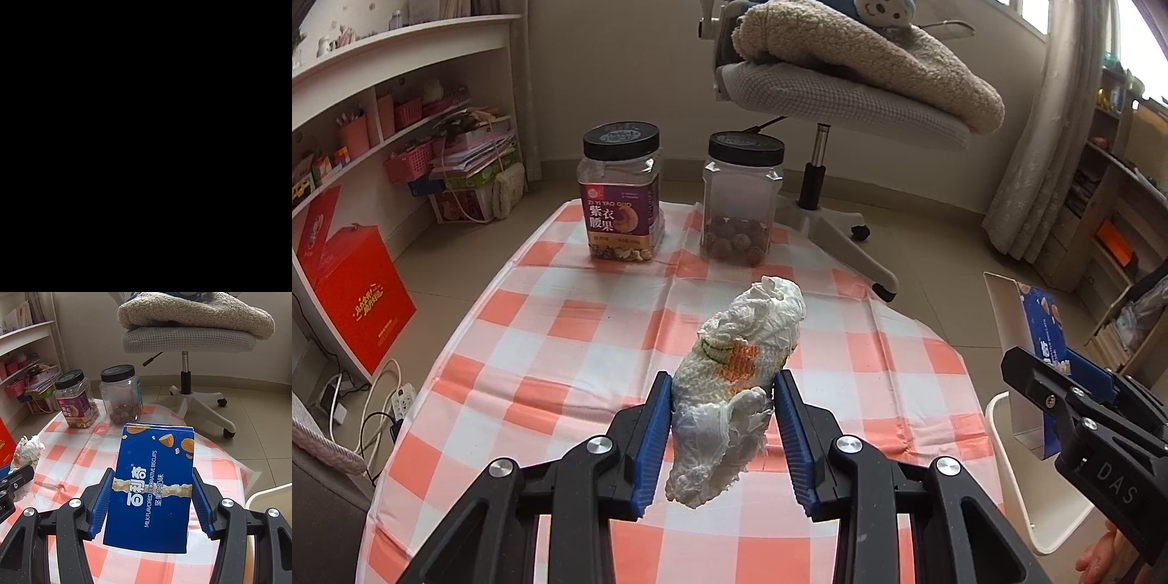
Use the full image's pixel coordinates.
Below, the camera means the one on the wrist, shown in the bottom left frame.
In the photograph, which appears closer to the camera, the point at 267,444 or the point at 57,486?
the point at 57,486

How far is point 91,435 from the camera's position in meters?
0.46

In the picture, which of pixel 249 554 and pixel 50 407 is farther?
pixel 50 407

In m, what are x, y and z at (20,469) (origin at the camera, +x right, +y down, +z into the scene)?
(-0.137, 0.036, 0.137)

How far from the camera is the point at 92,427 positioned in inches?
19.30

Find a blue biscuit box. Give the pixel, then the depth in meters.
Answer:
(152, 486), 0.106 meters

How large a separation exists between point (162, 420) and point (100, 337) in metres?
1.04

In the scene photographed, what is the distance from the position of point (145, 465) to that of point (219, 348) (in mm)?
475

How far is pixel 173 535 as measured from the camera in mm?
91

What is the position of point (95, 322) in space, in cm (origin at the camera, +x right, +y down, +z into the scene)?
(-40.8, -88.7, 99.9)

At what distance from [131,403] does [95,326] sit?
104.0cm

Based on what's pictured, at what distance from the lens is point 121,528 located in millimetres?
95

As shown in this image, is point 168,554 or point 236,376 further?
point 236,376

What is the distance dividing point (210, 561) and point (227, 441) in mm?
635

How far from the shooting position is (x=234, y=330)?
1.251 feet

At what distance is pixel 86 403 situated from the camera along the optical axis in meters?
0.46

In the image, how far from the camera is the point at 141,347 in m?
0.42

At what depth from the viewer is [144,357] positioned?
3.796 ft
